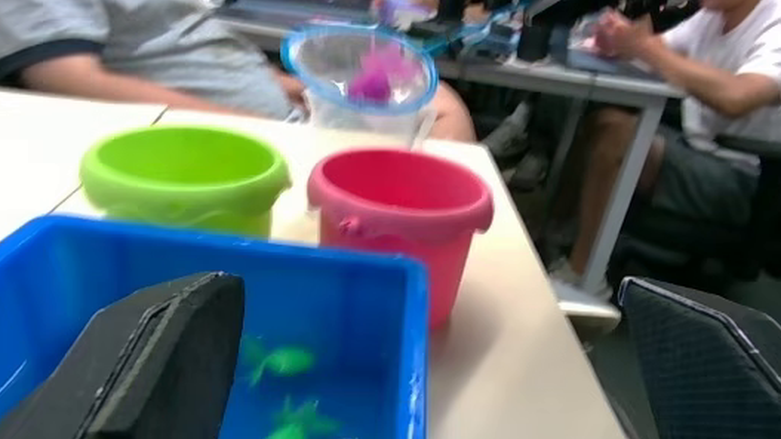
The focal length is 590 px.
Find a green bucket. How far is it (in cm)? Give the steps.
Location: (209, 197)
Endpoints: (82, 164), (287, 188)
Size in the image = sqrt((287 - 82)^2 + (188 - 164)^2) = 206 px
True size ≈ 11.1 cm
Distance = focal length * true size / size in the image = 590 * 11.1 / 206 = 31.8 cm
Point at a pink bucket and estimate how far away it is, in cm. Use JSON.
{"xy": [430, 217], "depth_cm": 32.6}
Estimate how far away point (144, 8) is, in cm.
92.8
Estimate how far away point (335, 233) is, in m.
0.34
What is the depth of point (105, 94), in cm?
82.7
